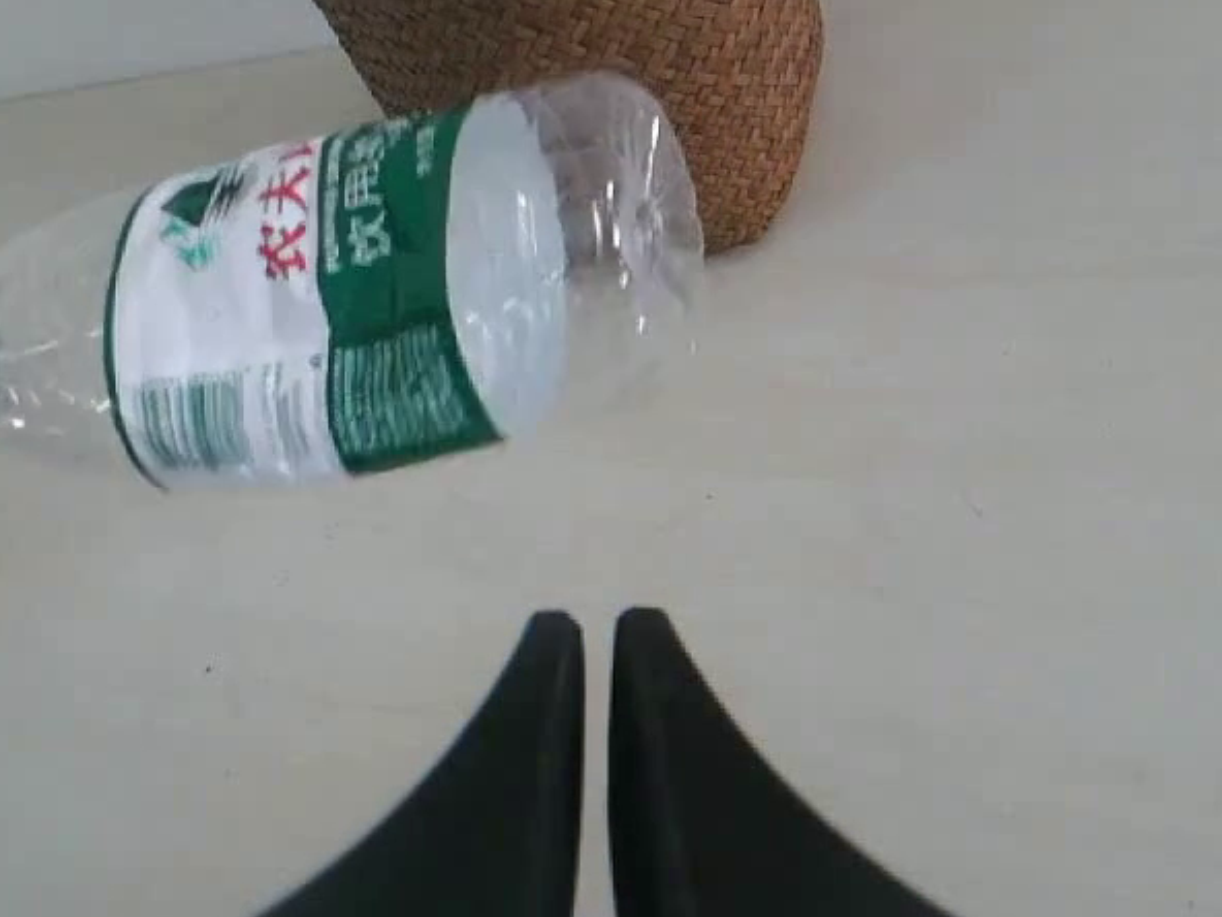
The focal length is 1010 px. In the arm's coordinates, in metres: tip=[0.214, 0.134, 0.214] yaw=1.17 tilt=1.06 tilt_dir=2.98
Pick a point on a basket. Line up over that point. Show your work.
Basket: at (603, 62)
Going straight down, the gripper lands: below the picture
Error right in the picture ≈ -0.040 m
Error up in the picture ≈ 0.294 m
Picture right, in the arm's axes = (cos(yaw), sin(yaw)) = (cos(1.17), sin(1.17)) = (0.390, 0.921)
Picture up, in the arm's axes = (-sin(yaw), cos(yaw)) = (-0.921, 0.390)
Move = error right × picture right + error up × picture up = -0.040 × (0.390, 0.921) + 0.294 × (-0.921, 0.390) = (-0.286, 0.078) m
Goal = tip + move = (0.214, 0.134) + (-0.286, 0.078) = (-0.072, 0.212) m
Distance to move = √((-0.286)² + 0.078²) = 0.296 m
Lined up before moving (within 0.02 m)? 0.296 ≥ 0.02, so no
